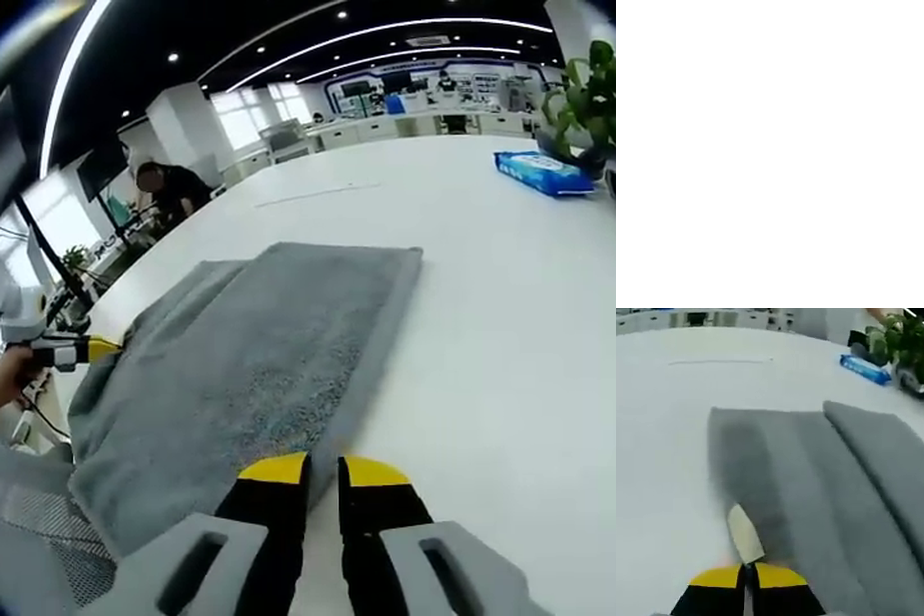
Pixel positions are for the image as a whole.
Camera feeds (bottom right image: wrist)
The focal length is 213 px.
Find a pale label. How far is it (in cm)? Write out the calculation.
Position in the image: (746, 535)
Endpoints: (731, 538), (755, 528)
Size in pixels = √((755 − 731)² + (538 − 528)²) = 26 px
True size ≈ 1.8 cm
Depth = focal length × true size / size in pixels = 213 × 1.8 / 26 = 14.7 cm
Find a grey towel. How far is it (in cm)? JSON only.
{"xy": [855, 497], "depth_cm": 18.4}
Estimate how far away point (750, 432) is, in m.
0.235
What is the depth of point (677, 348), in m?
0.484
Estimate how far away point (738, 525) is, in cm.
14.4
